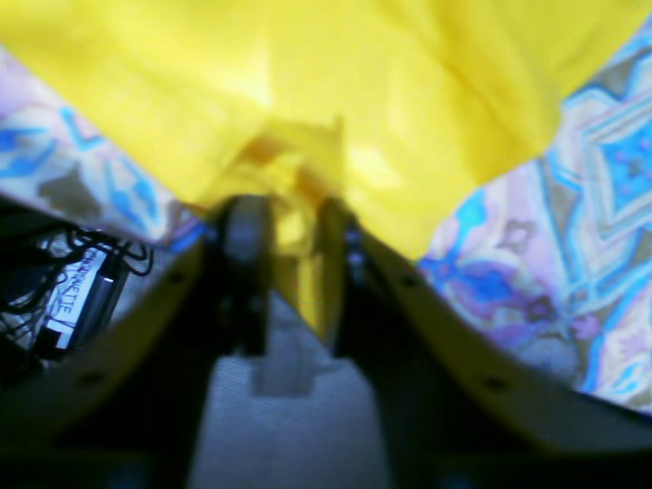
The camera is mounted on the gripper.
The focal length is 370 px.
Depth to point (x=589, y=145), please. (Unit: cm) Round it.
15
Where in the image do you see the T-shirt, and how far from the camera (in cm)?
(x=261, y=81), 11 cm
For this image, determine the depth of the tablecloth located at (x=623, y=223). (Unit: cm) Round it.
16
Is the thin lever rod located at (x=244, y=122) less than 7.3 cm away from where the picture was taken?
not found
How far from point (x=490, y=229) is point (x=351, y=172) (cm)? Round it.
6
